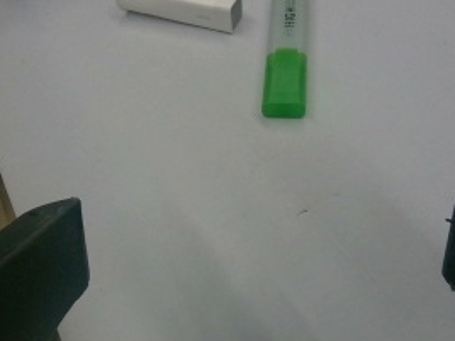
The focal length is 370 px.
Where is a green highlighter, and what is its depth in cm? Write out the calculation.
Position in the image: (286, 65)
Edge pixels: (271, 50), (304, 52)
Size in the image = sqrt((304 - 271)^2 + (52 - 50)^2) = 33 px
True size: about 2.0 cm
Distance = focal length * true size / size in the image = 370 * 2.0 / 33 = 22.4 cm
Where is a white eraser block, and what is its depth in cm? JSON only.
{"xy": [204, 5], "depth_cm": 23.7}
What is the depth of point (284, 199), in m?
0.179
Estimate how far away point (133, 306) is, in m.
0.159
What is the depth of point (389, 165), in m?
0.183
